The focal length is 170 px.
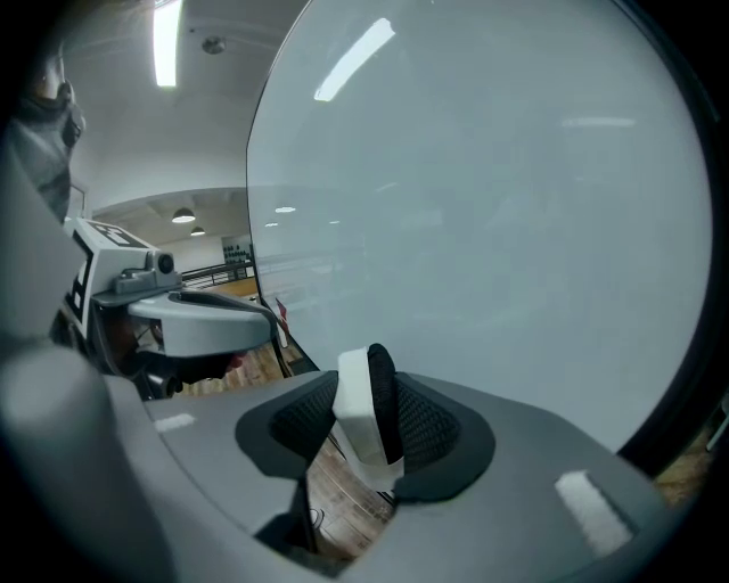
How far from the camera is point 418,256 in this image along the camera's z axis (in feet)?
0.382

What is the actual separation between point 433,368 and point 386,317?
0.195 feet

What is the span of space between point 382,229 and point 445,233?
54mm

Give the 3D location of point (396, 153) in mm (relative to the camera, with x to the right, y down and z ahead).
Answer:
(23, -100, 106)

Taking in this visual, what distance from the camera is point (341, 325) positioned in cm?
22.7

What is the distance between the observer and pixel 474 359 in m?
0.098

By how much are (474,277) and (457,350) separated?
0.169 ft

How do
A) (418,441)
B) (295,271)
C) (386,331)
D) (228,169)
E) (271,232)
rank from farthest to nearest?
(228,169) > (271,232) > (295,271) > (386,331) > (418,441)

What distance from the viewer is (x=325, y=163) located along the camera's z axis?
6.89 inches

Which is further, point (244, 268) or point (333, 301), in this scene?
point (244, 268)

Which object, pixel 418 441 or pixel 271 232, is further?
pixel 271 232

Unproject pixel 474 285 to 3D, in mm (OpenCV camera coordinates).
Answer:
(64, -2, 91)

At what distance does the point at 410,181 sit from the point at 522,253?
0.272ft

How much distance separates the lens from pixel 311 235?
23.5cm

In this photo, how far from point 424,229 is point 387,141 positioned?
0.078 metres

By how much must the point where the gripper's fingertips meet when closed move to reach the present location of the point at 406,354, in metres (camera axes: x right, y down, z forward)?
(0.043, 0.005, 0.039)

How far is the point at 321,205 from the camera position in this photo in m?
0.199

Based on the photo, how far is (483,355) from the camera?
9.2 cm

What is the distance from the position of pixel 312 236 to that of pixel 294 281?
0.490ft

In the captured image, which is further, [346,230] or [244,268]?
[244,268]

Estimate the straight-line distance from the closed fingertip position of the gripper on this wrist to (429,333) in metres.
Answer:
0.061

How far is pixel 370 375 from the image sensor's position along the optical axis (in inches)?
4.04

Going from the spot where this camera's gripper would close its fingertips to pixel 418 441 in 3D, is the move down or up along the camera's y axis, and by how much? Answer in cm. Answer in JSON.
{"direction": "down", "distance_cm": 3.3}

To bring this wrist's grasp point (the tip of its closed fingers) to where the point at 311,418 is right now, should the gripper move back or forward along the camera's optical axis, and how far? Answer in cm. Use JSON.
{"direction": "back", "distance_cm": 2.9}

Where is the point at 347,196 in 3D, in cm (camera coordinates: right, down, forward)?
(-1.7, -9.2, 15.8)

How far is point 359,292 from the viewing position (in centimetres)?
17.8

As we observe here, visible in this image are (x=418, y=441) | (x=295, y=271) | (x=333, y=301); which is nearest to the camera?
(x=418, y=441)
